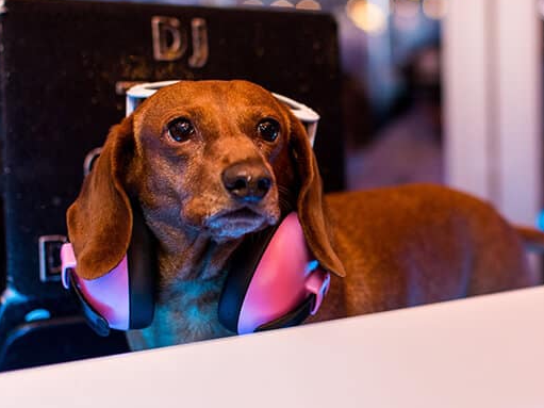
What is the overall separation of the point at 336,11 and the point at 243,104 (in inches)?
89.3

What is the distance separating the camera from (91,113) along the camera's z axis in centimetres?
122

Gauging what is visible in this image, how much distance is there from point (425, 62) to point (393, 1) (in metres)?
0.46

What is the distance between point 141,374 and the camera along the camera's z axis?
2.17 feet

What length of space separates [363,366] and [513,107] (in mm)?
1782

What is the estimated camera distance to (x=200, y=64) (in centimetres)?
124

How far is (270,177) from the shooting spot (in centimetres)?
89

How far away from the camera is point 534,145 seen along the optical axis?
2.38 meters

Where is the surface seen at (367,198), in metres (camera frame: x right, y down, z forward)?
(0.15, -0.01, 1.31)

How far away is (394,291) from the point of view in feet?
3.95

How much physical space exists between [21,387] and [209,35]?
0.73 meters

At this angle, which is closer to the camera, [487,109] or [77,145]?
[77,145]

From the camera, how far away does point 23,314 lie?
1.26 m

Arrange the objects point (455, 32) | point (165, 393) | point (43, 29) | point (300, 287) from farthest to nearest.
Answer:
1. point (455, 32)
2. point (43, 29)
3. point (300, 287)
4. point (165, 393)

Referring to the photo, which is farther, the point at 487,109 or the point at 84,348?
the point at 487,109

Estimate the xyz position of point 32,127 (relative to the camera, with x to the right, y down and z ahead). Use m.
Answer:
(-0.33, -0.11, 1.21)

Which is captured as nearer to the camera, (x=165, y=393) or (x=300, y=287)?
(x=165, y=393)

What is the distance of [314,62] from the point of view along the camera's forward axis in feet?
4.37

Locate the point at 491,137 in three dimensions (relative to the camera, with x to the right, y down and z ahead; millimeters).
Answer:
(613, -184, 2382)

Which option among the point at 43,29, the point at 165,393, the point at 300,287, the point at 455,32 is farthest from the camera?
the point at 455,32

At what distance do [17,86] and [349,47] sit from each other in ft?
6.72

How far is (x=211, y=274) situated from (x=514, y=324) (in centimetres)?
39

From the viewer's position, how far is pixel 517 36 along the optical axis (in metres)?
2.34
